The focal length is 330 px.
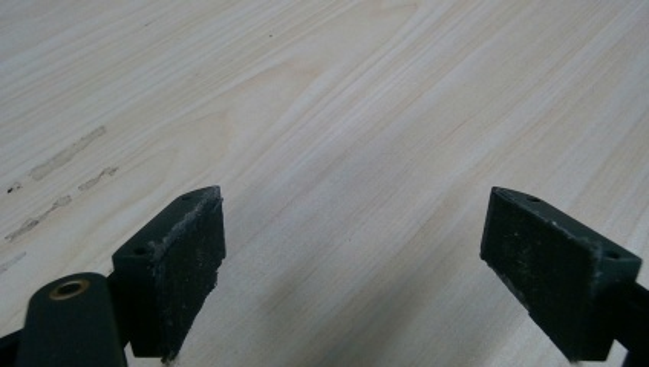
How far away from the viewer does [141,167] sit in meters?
0.16

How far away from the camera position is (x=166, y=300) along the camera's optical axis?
0.222 feet

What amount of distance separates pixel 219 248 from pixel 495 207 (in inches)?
3.11

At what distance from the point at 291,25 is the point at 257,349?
172 millimetres

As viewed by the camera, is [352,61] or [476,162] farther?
[352,61]

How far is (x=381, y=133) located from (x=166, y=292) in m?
0.12

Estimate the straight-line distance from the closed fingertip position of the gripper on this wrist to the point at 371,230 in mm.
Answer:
31

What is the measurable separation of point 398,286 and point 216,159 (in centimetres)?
9.9

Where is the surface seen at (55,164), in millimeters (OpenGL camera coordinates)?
(-130, 9, -160)

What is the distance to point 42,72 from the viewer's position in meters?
0.19

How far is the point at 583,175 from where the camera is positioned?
0.476 feet

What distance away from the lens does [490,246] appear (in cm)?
9.6

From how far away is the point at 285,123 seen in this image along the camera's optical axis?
0.17m

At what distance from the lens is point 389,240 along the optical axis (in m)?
0.14

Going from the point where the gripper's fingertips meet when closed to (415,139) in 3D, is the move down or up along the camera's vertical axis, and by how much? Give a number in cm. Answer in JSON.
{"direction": "up", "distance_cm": 2.7}

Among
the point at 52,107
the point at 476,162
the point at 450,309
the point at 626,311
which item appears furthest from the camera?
the point at 52,107

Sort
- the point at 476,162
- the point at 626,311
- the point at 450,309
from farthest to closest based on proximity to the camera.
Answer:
the point at 476,162, the point at 450,309, the point at 626,311

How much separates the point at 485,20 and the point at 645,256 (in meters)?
0.14

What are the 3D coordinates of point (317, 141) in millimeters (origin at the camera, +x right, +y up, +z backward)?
(-3, 20, -159)

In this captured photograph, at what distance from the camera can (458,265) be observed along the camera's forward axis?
13.1cm

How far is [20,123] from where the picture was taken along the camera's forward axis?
0.17 metres

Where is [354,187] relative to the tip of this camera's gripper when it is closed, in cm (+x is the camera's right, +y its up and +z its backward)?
(0.3, 0.5, -3.5)

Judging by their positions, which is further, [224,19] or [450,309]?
[224,19]

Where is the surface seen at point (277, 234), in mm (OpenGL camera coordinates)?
(-19, -22, -139)

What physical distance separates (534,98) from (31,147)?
253 mm

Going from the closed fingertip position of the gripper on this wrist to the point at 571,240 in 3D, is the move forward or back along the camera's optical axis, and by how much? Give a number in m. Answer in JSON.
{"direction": "back", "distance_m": 0.043}

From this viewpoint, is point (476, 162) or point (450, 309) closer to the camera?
point (450, 309)
